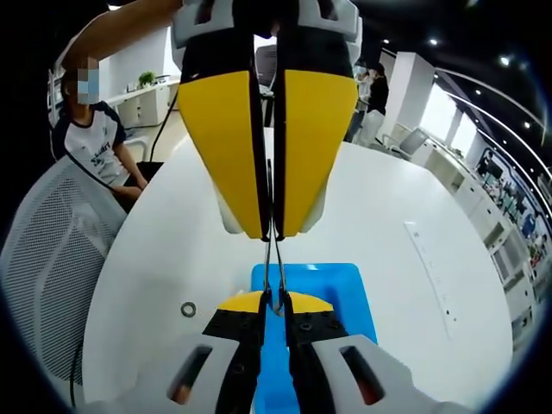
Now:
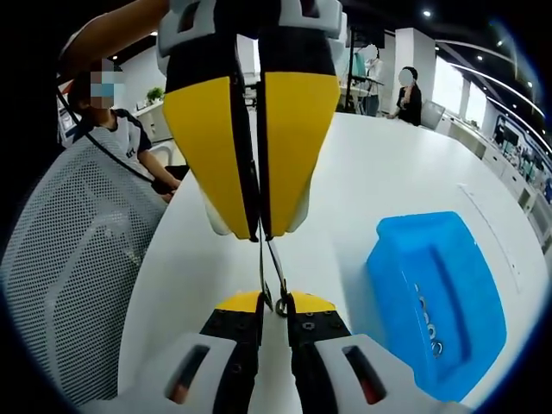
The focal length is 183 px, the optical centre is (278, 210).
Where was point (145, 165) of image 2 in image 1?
[120, 158]
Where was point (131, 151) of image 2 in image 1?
[106, 145]
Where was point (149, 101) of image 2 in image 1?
[140, 84]
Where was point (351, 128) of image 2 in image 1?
hidden
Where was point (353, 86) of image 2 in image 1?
hidden
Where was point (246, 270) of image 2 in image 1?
[167, 279]
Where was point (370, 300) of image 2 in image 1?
hidden
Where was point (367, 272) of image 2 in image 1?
hidden
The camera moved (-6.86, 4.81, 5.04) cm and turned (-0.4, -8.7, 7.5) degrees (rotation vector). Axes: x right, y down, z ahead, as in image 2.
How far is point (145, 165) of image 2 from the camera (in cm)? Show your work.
In image 1: (120, 158)
Lens distortion: too large to triangulate
Estimated depth ~ 62.3 cm
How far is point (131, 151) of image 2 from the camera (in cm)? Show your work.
In image 1: (106, 145)
Lens distortion: too large to triangulate
Estimated depth ~ 53.1 cm
